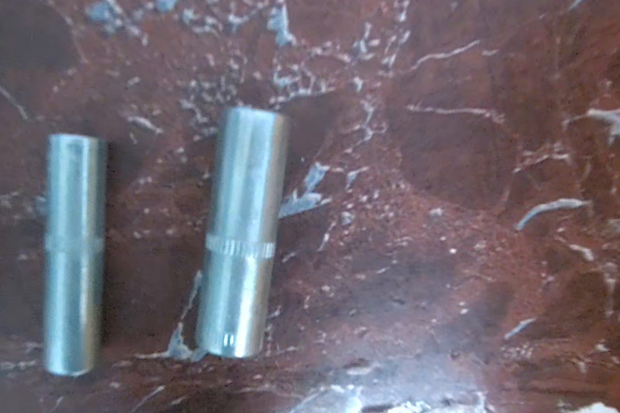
the slim long socket @ [75, 190] len - 4.6 centimeters
depth to the slim long socket @ [75, 190] - 9.7 centimeters
